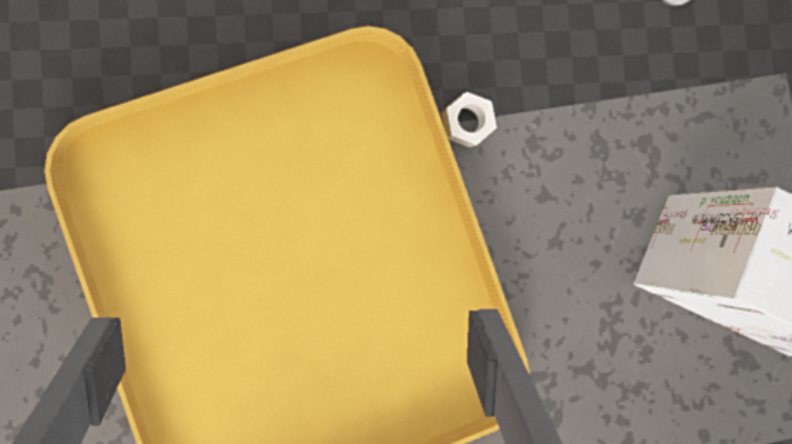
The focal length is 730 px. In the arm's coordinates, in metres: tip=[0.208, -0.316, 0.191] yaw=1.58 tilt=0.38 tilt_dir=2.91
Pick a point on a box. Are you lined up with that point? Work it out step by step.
Box: pixel (727, 261)
Going straight down, the gripper lands at: (271, 269)
Offset right in the picture ≈ 0.218 m
Offset up in the picture ≈ 0.003 m
Picture right, in the arm's axes = (cos(yaw), sin(yaw)) = (cos(1.58), sin(1.58)) = (-0.009, 1.000)
Picture up, in the arm's axes = (-sin(yaw), cos(yaw)) = (-1.000, -0.009)
Move = offset right · picture right + offset up · picture up = 0.218 · (-0.009, 1.000) + 0.003 · (-1.000, -0.009) = (-0.005, 0.218) m
New position = tip + move = (0.208, -0.316) + (-0.005, 0.218) = (0.203, -0.098) m
Length of the move = √((-0.005)² + 0.218²) = 0.218 m
Lined up (within 0.02 m)? 0.218 ≥ 0.02, so no
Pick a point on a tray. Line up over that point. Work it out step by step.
Tray: pixel (281, 276)
Going straight down, the gripper lands at: (271, 269)
Offset right in the picture ≈ 0.006 m
Offset up in the picture ≈ -0.004 m
Picture right, in the arm's axes = (cos(yaw), sin(yaw)) = (cos(1.58), sin(1.58)) = (-0.009, 1.000)
Picture up, in the arm's axes = (-sin(yaw), cos(yaw)) = (-1.000, -0.009)
Move = offset right · picture right + offset up · picture up = 0.006 · (-0.009, 1.000) + (-0.004) · (-1.000, -0.009) = (0.004, 0.006) m
New position = tip + move = (0.208, -0.316) + (0.004, 0.006) = (0.212, -0.310) m
Length of the move = √(0.004² + 0.006²) = 0.007 m
Already lined up (within 0.02 m)? 0.007 < 0.02, so yes
